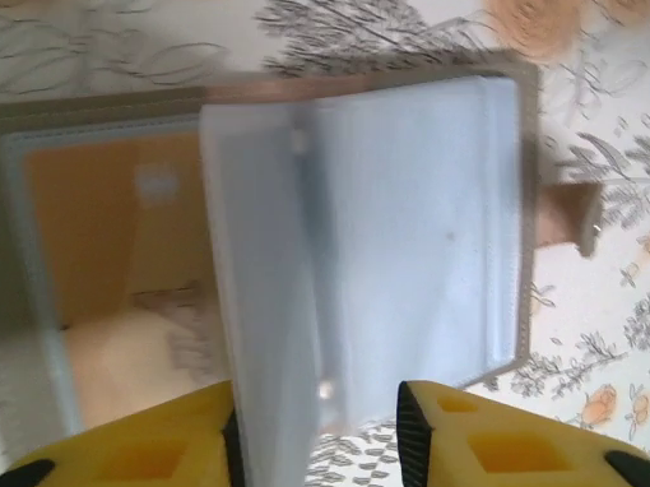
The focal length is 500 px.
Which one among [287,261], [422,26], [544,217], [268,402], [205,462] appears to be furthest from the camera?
[544,217]

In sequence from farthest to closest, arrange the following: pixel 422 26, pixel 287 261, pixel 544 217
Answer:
pixel 544 217 → pixel 422 26 → pixel 287 261

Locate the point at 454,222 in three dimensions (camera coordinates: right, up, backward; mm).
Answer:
(38, 6, -147)

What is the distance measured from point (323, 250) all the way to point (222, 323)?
33mm

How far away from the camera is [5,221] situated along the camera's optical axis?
11.0 cm

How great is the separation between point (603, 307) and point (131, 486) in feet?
0.617

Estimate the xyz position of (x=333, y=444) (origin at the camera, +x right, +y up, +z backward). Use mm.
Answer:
(3, -63, -159)

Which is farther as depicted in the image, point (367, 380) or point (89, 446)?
point (367, 380)

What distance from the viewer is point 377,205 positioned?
13.6 centimetres

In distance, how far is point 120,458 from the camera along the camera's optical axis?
70 mm

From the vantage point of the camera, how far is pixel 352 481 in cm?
16.5

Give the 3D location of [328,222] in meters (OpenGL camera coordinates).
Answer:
(0.001, 0.006, -0.133)

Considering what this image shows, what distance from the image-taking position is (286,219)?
0.116 metres

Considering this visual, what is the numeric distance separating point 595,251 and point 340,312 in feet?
0.352

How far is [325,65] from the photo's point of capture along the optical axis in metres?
0.130

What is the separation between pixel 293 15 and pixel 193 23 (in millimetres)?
26

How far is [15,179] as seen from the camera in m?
0.108

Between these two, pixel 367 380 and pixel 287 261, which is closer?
pixel 287 261

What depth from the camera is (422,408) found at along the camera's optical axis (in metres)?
0.080

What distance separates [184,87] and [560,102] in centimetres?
12.2

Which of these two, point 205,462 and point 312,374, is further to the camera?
point 312,374

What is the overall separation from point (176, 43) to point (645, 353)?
0.216m

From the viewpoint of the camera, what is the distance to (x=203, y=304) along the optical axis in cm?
12.4
